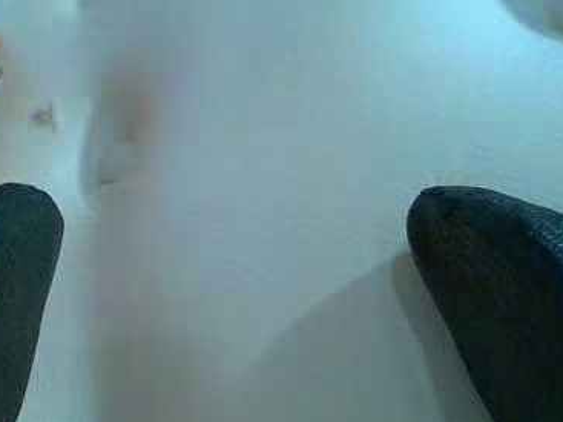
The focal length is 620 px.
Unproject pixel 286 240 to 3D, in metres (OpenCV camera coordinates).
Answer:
(0.001, 0.006, 0.127)

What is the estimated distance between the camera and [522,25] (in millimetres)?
128

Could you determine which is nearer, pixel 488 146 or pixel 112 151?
pixel 488 146

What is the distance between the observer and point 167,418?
12.0cm

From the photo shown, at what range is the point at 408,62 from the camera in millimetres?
132

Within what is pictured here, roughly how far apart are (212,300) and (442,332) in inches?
1.82

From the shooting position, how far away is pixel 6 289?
0.075m

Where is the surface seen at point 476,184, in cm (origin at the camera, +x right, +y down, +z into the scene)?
(3.4, -0.5, 11.4)

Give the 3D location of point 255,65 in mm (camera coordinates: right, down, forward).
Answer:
(-7, -37, 155)

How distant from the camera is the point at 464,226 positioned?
0.297 ft

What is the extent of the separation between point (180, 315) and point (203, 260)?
0.041ft

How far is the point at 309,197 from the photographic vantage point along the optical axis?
0.129m

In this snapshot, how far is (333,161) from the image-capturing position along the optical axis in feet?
0.424

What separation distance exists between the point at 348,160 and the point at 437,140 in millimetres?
17

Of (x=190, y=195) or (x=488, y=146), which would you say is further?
(x=190, y=195)

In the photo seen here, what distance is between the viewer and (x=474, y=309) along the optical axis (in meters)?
0.091

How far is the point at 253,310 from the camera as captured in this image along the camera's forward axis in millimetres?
124

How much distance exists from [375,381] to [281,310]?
0.023 m

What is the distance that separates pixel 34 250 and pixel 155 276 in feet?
0.168

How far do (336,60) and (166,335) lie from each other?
0.071 meters

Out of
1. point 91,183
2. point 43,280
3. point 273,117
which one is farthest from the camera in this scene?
point 91,183

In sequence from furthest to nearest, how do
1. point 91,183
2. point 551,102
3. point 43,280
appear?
point 91,183 > point 551,102 > point 43,280

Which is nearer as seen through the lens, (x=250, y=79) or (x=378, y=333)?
(x=378, y=333)
